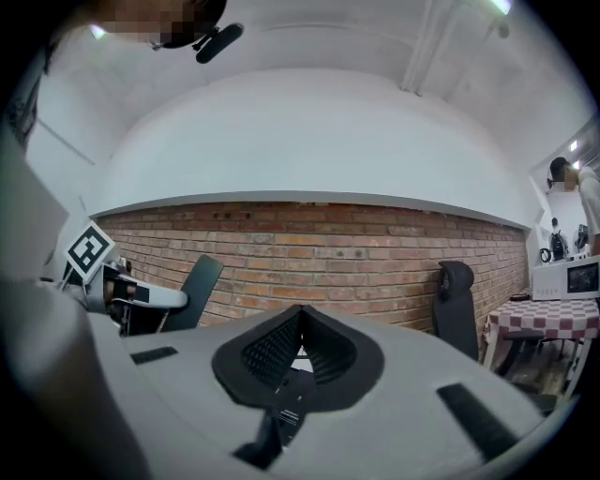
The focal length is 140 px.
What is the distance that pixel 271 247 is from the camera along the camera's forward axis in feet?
2.08

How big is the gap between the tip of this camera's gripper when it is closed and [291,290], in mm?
508

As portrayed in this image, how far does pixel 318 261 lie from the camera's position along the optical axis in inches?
24.06

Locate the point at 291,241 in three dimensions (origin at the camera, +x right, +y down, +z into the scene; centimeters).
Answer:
(-4.8, 1.8, 63.9)

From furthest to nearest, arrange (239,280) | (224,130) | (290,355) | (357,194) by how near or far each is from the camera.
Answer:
(224,130), (239,280), (357,194), (290,355)

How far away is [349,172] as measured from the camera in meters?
0.56

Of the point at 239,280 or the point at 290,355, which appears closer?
the point at 290,355

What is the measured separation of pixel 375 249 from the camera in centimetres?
61.0

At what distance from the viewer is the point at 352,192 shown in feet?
1.76

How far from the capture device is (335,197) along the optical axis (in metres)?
0.58

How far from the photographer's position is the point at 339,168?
56.4 cm

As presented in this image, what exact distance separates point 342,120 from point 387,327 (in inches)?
37.22

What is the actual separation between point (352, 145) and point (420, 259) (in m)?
0.66

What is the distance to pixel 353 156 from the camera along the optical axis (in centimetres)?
58.0

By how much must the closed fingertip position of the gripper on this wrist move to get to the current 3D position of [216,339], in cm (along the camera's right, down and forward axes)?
(-3.4, -0.3, -5.3)

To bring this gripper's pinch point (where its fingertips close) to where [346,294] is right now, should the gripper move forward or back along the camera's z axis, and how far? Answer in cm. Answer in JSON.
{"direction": "forward", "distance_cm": 46.0}

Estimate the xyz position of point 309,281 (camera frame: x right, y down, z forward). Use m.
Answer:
(0.035, 0.190, 0.589)

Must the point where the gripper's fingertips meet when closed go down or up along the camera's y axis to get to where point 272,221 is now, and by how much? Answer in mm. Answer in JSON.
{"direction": "up", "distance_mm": 128}

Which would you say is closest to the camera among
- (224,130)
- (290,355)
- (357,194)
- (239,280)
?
(290,355)

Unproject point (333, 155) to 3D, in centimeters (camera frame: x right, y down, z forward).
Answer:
(14.4, -37.5, 58.4)

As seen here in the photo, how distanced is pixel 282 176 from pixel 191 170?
1.762ft

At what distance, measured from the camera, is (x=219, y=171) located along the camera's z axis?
597 millimetres

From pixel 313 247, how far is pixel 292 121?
2.318 feet

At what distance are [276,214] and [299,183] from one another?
0.20 m

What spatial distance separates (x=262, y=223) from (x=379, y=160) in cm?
63.2

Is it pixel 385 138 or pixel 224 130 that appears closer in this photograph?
pixel 385 138

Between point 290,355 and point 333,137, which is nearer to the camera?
point 290,355
